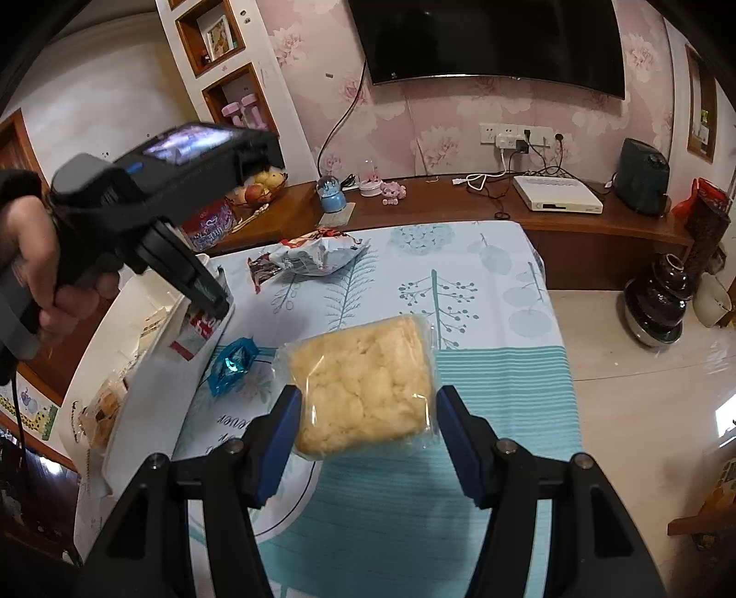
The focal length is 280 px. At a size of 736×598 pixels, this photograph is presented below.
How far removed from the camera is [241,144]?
116mm

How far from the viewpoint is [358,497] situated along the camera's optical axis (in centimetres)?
18.0

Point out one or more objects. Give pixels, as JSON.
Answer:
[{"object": "clear-wrapped yellow crumbly cake", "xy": [364, 387]}]

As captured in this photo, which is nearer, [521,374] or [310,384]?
[310,384]

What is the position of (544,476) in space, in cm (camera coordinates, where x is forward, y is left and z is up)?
(6.1, -5.1, -4.7)

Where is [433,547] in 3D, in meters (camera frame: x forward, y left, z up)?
(0.143, -0.045, -0.160)

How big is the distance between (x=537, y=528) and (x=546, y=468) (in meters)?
0.14

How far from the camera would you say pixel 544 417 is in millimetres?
180

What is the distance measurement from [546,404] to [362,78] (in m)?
1.20

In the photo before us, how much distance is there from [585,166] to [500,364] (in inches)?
51.20

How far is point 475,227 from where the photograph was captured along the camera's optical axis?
0.35 metres

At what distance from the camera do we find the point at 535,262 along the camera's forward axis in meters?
0.28

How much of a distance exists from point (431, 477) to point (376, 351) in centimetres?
12.2

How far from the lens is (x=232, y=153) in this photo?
0.12 metres

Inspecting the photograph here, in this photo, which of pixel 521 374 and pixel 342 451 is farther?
pixel 521 374

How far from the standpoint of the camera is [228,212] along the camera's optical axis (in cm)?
94.0

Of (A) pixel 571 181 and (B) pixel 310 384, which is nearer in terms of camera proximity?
(B) pixel 310 384

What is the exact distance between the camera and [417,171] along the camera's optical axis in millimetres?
1127
